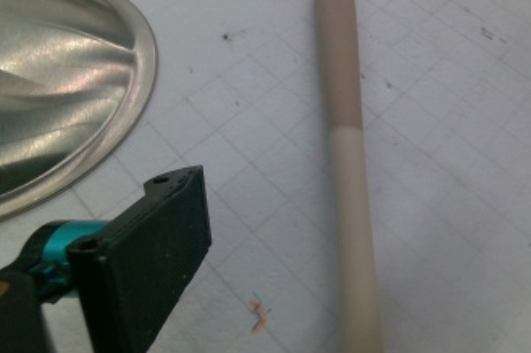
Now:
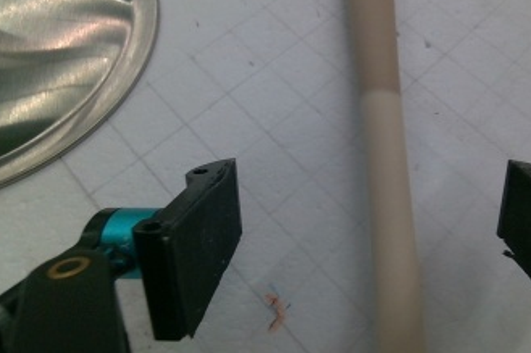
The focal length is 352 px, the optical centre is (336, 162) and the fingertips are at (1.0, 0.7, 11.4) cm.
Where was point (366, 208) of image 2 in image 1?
[335, 225]
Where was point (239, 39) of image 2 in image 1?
[227, 82]
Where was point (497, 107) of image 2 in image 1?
[447, 137]
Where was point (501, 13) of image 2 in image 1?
[450, 58]
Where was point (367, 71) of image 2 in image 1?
[334, 108]
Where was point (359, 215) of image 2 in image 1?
[329, 231]
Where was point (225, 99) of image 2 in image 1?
[214, 134]
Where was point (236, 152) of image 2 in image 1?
[224, 180]
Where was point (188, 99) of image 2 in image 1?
[182, 134]
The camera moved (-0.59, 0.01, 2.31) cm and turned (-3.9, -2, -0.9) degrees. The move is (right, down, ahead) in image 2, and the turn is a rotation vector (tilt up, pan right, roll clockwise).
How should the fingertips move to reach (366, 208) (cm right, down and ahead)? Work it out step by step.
Match in image 1: (335, 225)
Lens distortion: small
Without the rotation = (335, 225) rotated by (3.9, 2, 0.9) degrees = (346, 201)
Disparity in x = 346 - 366 = -20 px
Pixels from centre = 346 - 336 = 10 px
Depth = (focal length * move right - pixels from centre * move ahead) / disparity = (352 * (-0.59) - 10 * 2.31) / (-20) = (-207.68 - 23.1) / (-20) = -230.78 / (-20) = 11.5 cm
Right of the camera = (x - centre x) * depth / focal length = (366 - 336) * 11.5 / 352 = 1.0 cm
Down from the camera = (y - centre y) * depth / focal length = (208 - 162) * 11.5 / 352 = 1.5 cm
Offset = (right, down, depth) - fingertips = (1.0, 1.5, 11.5) - (1.0, 0.7, 11.4) = (0.0, 0.8, 0.1) cm
Would closing now pinch that exact spot? yes
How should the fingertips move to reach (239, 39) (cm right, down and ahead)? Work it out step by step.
Match in image 1: (227, 82)
Lens distortion: small
Without the rotation = (227, 82) rotated by (3.9, 2, 0.9) degrees = (240, 56)
Disparity in y = 56 - 39 = 17 px
Pixels from centre = 56 - 162 = -106 px
Depth = (focal length * move down - pixels from centre * move ahead) / disparity = (352 * 0.01 - (-106) * 2.31) / 17 = (3.52 - (-244.86)) / 17 = 248.38 / 17 = 14.6 cm
Right of the camera = (x - centre x) * depth / focal length = (239 - 336) * 14.6 / 352 = -4.0 cm
Down from the camera = (y - centre y) * depth / focal length = (39 - 162) * 14.6 / 352 = -5.1 cm
Offset = (right, down, depth) - fingertips = (-4.0, -5.1, 14.6) - (1.0, 0.7, 11.4) = (-5.0, -5.8, 3.2) cm
Would closing now pinch that exact spot? no
